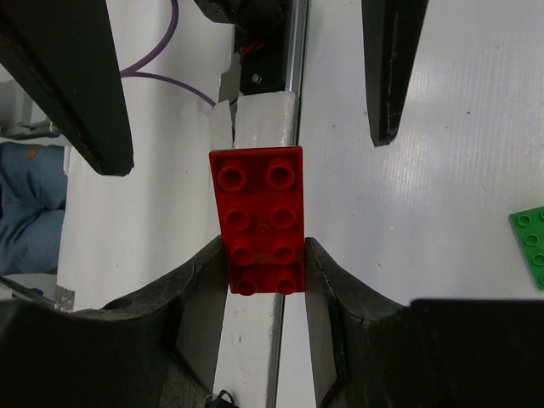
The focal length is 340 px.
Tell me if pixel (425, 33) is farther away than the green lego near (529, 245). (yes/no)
yes
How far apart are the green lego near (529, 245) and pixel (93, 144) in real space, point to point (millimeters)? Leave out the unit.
312
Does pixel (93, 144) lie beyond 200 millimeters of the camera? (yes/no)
no
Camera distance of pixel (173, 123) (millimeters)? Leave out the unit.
564
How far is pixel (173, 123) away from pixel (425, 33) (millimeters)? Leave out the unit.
400
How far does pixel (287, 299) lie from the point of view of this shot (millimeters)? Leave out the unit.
402
